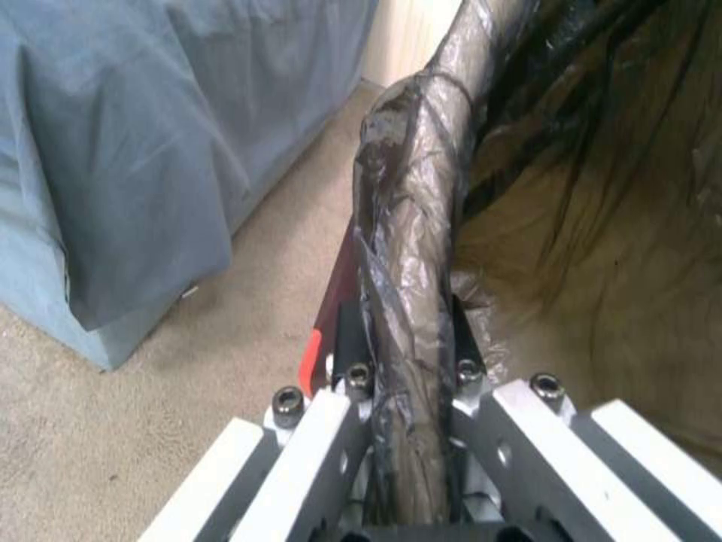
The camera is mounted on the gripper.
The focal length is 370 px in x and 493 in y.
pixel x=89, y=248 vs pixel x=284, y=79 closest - Pixel x=89, y=248.
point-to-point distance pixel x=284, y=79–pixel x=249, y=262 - 22.6 cm.
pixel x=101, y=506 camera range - 36.9 cm.
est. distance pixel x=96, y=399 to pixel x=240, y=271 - 20.8 cm.
